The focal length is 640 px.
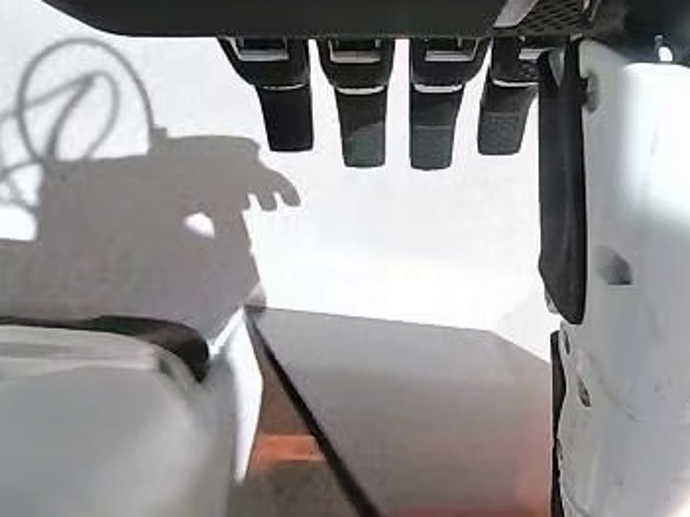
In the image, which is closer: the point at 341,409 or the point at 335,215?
the point at 341,409

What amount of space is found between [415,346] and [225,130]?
253 millimetres

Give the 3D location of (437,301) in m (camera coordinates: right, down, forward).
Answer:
(0.094, 0.043, 0.635)

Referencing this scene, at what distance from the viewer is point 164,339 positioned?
0.552 meters

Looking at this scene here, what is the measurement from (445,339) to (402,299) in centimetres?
6.9

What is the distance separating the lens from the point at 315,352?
1.489 feet

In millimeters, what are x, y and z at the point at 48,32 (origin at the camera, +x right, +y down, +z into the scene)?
(-239, -184, 528)

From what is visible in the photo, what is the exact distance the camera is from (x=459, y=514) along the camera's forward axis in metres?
0.252

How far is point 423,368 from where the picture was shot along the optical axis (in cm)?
45.5

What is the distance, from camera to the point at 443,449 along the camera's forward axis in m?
0.311

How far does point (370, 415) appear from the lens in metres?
0.341

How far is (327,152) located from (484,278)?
0.209 meters

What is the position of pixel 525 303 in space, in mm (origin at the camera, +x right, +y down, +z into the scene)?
(193, 48, 662)

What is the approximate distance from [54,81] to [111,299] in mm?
183

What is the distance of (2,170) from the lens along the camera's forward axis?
1.715 ft

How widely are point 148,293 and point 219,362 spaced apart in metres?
0.085

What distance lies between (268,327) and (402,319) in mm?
163

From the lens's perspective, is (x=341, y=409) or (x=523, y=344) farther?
(x=523, y=344)

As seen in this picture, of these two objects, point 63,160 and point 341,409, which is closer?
point 341,409

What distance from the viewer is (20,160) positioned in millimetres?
526

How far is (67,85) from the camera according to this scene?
0.533 metres
